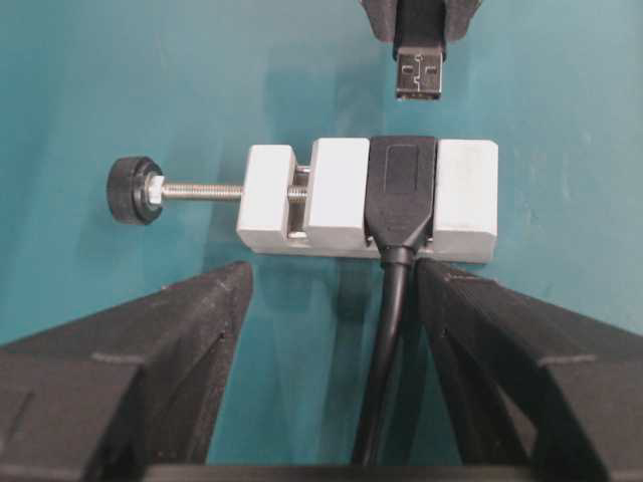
Question: Give me the range from the camera to pixel (x=32, y=331). A rough figure will do. Reply in plain English.
Answer: The depth is 19 cm.

Question: Report the depth value at pixel (x=178, y=97). A rough figure will do. Reply in plain English.
Answer: Approximately 22 cm.

Question: Find the depth of pixel (x=282, y=87). A rough figure will do. Reply in plain English.
Answer: Around 21 cm.

Question: Please tell me the depth of pixel (x=242, y=365) as seen from the camera. A rough figure will do. Reply in plain English.
Answer: Pixel (x=242, y=365) sits about 18 cm away.

Question: In this image, is pixel (x=469, y=328) over 25 cm away from the camera?
Answer: no

Question: Compute the depth of pixel (x=126, y=107) in camera coordinates. A rough figure will do. Reply in plain English.
Answer: Close to 22 cm.

